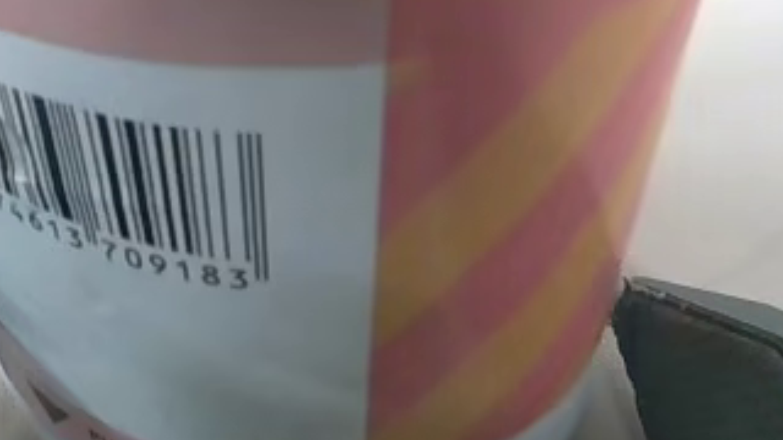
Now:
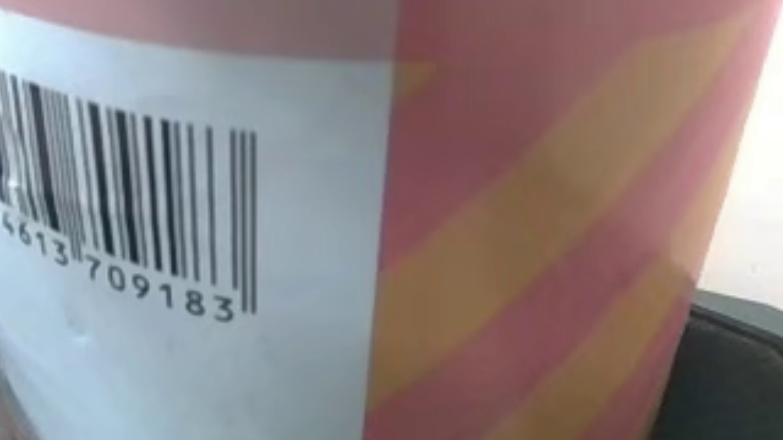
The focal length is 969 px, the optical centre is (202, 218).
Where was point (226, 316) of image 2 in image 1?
moved
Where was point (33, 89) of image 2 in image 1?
on the gripper
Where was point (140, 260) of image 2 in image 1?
moved
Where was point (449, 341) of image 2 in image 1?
moved
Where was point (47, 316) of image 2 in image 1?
moved
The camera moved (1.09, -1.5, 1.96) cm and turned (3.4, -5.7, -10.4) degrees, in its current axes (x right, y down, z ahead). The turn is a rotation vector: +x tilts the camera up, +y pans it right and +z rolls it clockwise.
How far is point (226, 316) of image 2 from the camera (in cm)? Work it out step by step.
Same point in image 1: it moved, so can't triangulate
Estimated depth ≈ 6.1 cm
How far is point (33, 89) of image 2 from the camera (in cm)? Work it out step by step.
Same point in image 1: it moves with the camera, so can't triangulate
Estimated depth ≈ 6.0 cm
